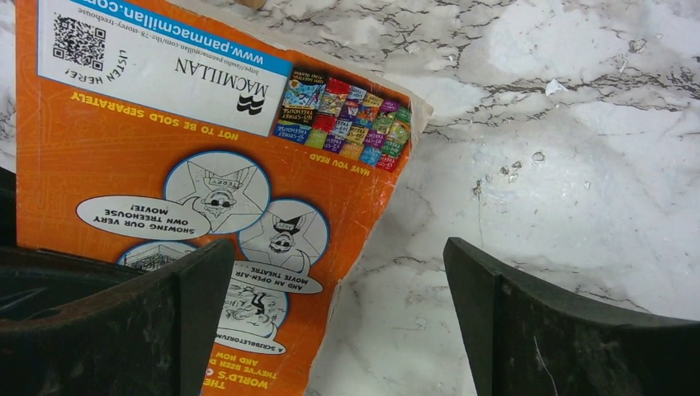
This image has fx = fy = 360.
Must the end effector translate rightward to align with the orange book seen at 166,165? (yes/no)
no

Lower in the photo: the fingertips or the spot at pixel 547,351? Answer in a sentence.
The spot at pixel 547,351 is lower in the photo.

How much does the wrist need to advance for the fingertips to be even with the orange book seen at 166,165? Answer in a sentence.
The remaining forward travel before the fingers are even with the orange book seen at 166,165 is 0.9 cm.

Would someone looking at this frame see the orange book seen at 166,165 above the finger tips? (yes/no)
Yes.

